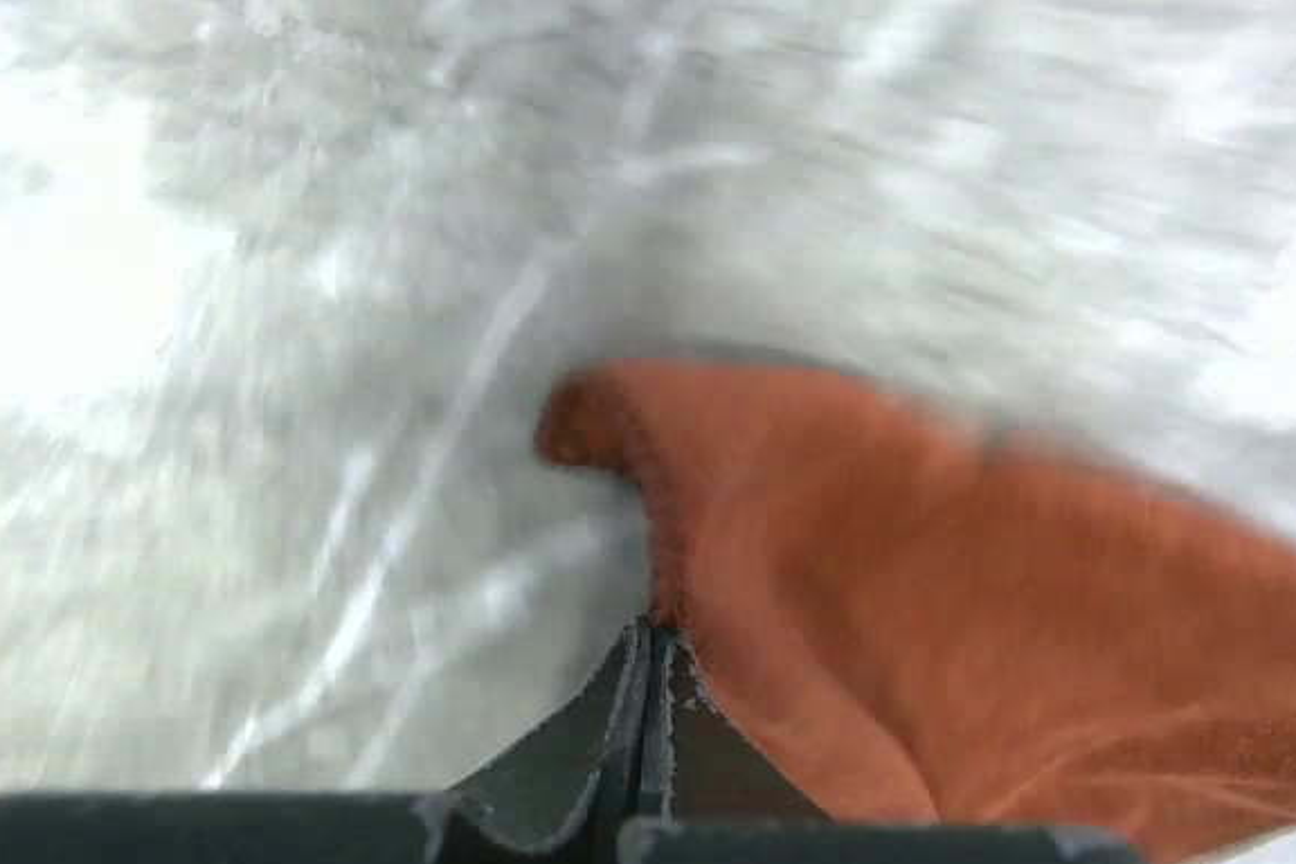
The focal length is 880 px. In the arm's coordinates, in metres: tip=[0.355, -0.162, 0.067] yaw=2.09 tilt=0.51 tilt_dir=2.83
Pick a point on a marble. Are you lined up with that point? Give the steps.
Marble: at (302, 244)
Spot straight below the gripper: (568, 499)
Error right in the image ≈ -0.044 m
Error up in the image ≈ 0.058 m
Image right, in the arm's axes = (cos(yaw), sin(yaw)) = (cos(2.09), sin(2.09)) = (-0.496, 0.868)
Image up, in the arm's axes = (-sin(yaw), cos(yaw)) = (-0.868, -0.496)
Move = error right × image right + error up × image up = -0.044 × (-0.496, 0.868) + 0.058 × (-0.868, -0.496) = (-0.029, -0.067) m
Target = tip + move = (0.355, -0.162) + (-0.029, -0.067) = (0.326, -0.229) m
Length of the move = √((-0.029)² + (-0.067)²) = 0.073 m
Lined up (within 0.02 m)? 0.073 ≥ 0.02, so no
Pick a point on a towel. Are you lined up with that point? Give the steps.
Towel: at (957, 622)
Spot straight below the gripper: (568, 499)
Error right in the image ≈ 0.103 m
Error up in the image ≈ -0.052 m
Image right, in the arm's axes = (cos(yaw), sin(yaw)) = (cos(2.09), sin(2.09)) = (-0.496, 0.868)
Image up, in the arm's axes = (-sin(yaw), cos(yaw)) = (-0.868, -0.496)
Move = error right × image right + error up × image up = 0.103 × (-0.496, 0.868) + (-0.052) × (-0.868, -0.496) = (-0.006, 0.115) m
Target = tip + move = (0.355, -0.162) + (-0.006, 0.115) = (0.349, -0.047) m
Length of the move = √((-0.006)² + 0.115²) = 0.115 m
Lined up (within 0.02 m)? 0.115 ≥ 0.02, so no
